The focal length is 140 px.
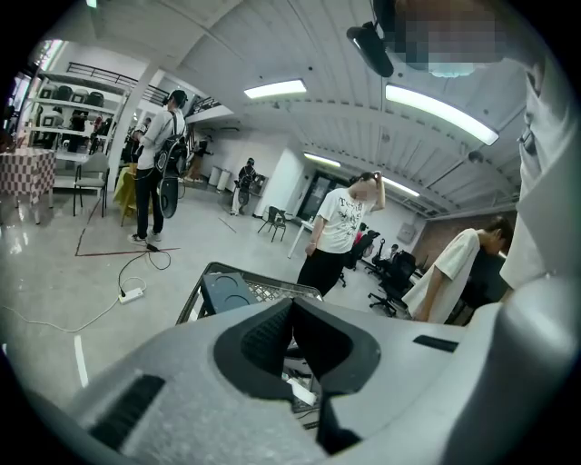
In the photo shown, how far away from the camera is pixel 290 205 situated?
4.93m

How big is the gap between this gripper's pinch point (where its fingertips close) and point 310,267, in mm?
1246

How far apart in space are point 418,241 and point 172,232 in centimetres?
631.6

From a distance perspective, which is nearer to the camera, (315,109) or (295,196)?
(315,109)

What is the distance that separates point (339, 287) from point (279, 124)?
4.40 meters

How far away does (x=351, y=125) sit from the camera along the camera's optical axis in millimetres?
2259

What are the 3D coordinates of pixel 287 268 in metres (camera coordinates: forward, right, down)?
(2.260, -0.054, 0.622)

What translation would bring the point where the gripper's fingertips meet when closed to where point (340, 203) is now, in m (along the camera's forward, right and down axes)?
(1.055, 0.440, -0.300)

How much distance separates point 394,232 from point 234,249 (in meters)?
4.73

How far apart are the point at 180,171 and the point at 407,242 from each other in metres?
5.79

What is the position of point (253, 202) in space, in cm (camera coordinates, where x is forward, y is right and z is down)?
(405.0, -112.3, -87.4)

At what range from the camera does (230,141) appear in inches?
179.69

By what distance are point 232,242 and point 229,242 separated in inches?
2.56

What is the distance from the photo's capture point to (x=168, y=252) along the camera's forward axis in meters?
1.27

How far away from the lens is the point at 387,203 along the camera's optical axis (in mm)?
3952

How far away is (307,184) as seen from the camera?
4867 mm

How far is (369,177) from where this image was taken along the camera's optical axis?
3.781 ft

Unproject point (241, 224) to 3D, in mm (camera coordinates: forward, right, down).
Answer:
(3166, -1185, -162)

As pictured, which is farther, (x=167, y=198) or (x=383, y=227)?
(x=383, y=227)

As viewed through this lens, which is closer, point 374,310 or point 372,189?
point 372,189

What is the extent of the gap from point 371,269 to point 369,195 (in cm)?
387.1

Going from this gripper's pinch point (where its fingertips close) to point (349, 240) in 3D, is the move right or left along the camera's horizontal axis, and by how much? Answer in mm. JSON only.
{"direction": "right", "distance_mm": 535}

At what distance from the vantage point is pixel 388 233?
3994mm

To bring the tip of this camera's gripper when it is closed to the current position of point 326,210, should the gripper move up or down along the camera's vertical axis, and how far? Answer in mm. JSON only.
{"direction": "up", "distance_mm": 244}

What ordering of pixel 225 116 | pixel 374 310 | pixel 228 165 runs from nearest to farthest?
1. pixel 374 310
2. pixel 225 116
3. pixel 228 165

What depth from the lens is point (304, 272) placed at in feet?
4.48

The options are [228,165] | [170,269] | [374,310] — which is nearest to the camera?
[170,269]
